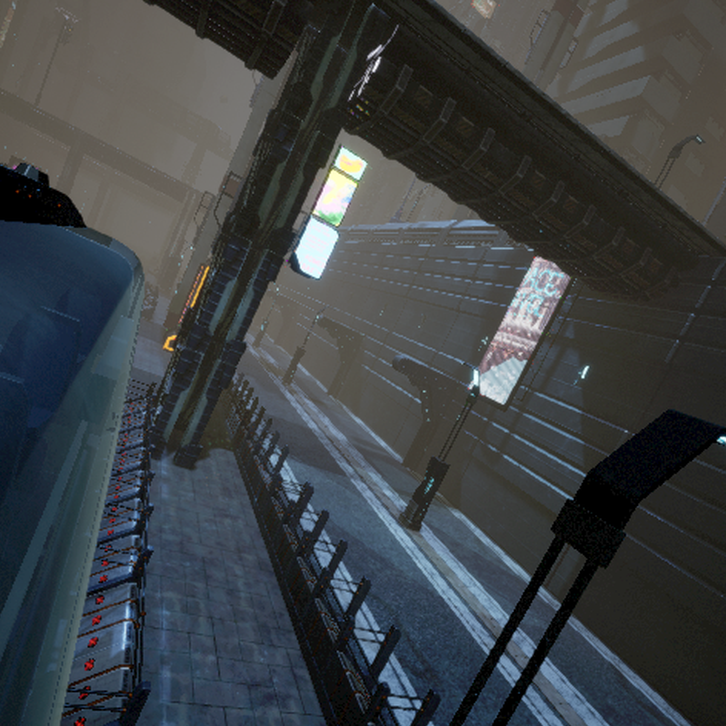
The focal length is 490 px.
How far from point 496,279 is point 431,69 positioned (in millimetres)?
14293

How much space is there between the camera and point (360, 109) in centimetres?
1258

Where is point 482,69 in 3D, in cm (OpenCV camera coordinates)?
(281, -704, 1252)

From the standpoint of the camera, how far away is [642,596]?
1441 cm

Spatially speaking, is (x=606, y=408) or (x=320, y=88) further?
(x=606, y=408)

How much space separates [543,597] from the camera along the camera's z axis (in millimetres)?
15956

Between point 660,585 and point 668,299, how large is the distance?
29.4 feet

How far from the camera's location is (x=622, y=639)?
47.1 ft

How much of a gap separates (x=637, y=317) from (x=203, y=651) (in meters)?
17.0

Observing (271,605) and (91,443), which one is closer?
(91,443)

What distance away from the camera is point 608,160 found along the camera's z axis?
1404 cm

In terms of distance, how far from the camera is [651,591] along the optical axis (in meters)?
14.3

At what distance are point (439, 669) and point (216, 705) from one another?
192 inches

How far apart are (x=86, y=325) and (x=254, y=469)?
27.8 ft

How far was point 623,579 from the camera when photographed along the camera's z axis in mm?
14986

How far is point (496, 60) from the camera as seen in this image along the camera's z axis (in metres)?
11.9

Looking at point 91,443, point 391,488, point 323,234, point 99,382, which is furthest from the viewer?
point 391,488

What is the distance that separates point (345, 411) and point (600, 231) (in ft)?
65.1

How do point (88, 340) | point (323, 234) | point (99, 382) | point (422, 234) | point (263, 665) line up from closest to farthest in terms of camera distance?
point (99, 382) → point (88, 340) → point (263, 665) → point (323, 234) → point (422, 234)

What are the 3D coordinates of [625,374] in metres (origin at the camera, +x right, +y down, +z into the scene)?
(8.85, 0.45, 17.61)

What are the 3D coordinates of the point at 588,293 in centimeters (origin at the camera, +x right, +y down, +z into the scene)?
(864, -265, 2006)

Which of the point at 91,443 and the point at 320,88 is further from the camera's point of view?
the point at 320,88

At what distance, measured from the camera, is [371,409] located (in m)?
31.1
